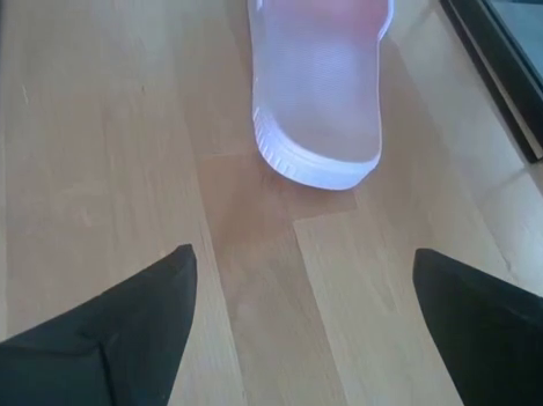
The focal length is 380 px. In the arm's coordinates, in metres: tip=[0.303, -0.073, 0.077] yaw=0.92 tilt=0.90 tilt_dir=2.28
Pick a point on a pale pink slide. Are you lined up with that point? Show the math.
Pale pink slide: pixel (316, 36)
Going straight down, the gripper lands at: (250, 332)
Gap right in the image ≈ 0.034 m
Gap up in the image ≈ 0.196 m
Image right, in the arm's axes = (cos(yaw), sin(yaw)) = (cos(0.92), sin(0.92)) = (0.606, 0.796)
Image up, in the arm's axes = (-sin(yaw), cos(yaw)) = (-0.796, 0.606)
Move = gap right · image right + gap up · image up = 0.034 · (0.606, 0.796) + 0.196 · (-0.796, 0.606) = (-0.135, 0.146) m
New position = tip + move = (0.303, -0.073) + (-0.135, 0.146) = (0.168, 0.073) m
Length of the move = √((-0.135)² + 0.146²) = 0.199 m
Lined up (within 0.02 m)? 0.199 ≥ 0.02, so no
